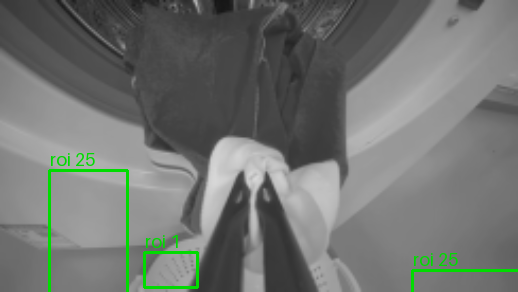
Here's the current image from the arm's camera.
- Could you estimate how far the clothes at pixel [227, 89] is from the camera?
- Approximately 185 millimeters
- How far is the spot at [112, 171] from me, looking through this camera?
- Approximately 238 millimeters
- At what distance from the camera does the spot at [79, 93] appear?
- Approximately 173 millimeters
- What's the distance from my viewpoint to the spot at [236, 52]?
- Approximately 190 millimeters
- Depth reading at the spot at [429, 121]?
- Approximately 232 millimeters
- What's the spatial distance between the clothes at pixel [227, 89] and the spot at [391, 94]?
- Approximately 181 millimeters
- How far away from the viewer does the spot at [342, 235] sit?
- Approximately 542 millimeters
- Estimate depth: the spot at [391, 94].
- Approximately 216 millimeters
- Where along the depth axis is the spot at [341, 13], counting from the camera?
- Approximately 198 millimeters
